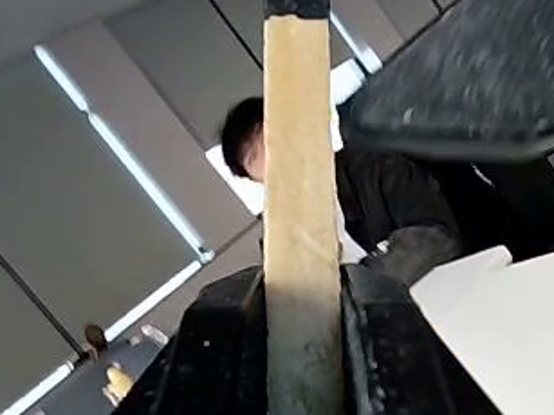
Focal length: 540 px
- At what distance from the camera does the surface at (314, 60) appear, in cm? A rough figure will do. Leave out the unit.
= 11
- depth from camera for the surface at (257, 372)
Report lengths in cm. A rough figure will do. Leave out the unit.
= 8
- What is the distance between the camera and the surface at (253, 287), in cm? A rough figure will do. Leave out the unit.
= 8
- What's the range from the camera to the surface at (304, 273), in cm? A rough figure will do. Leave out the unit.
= 9
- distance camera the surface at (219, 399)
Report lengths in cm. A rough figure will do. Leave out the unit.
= 6
